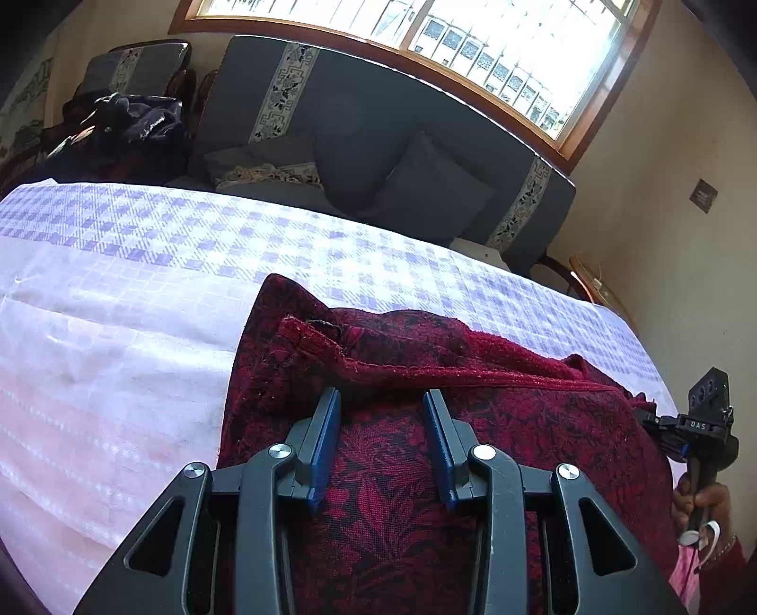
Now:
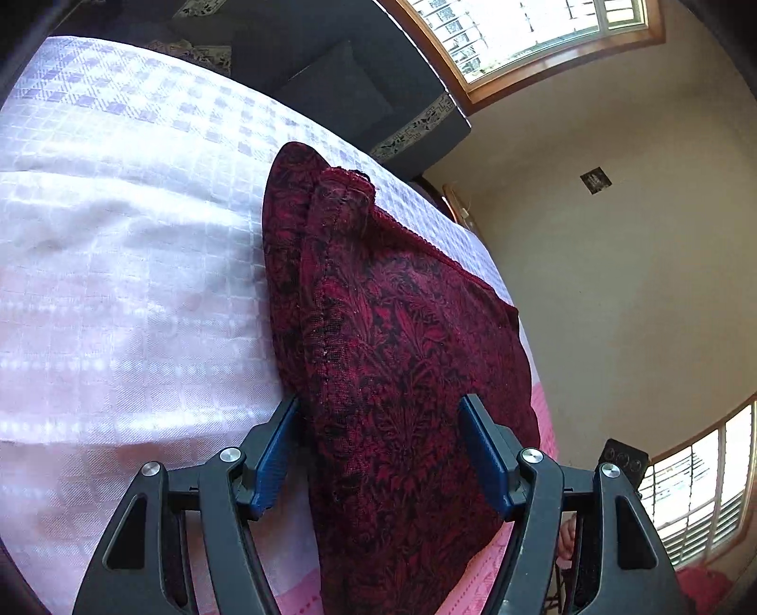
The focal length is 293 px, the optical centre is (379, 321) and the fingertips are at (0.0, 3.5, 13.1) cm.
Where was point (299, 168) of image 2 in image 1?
[272, 312]
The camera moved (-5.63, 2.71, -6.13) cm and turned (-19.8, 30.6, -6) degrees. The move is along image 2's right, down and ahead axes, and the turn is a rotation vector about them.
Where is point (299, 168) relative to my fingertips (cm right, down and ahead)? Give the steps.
Match in image 1: (272, 312)
Lens distortion: large, but it mostly cancels out here
With the camera's turn undone = (272, 312) rotated by (19.8, -30.6, 6) degrees = (-1, 137)
Disparity in x = -1 - 299 = -300 px
Pixels from centre = -1 - 379 = -380 px
Depth = (focal length × move right - pixels from centre × move ahead) / disparity = (293 × (-5.63) - (-380) × (-6.13)) / (-300) = (-1649.59 - 2329.4) / (-300) = -3978.99 / (-300) = 13.3 cm
Right of the camera ≈ -4.2 cm
Down from the camera ≈ -8.0 cm
From the fingertips = (right, down, depth) - fingertips = (-4.2, -8.0, 13.3) - (0.0, 3.5, 13.1) = (-4.2, -11.5, 0.2) cm
Is that point where the fingertips would close? no
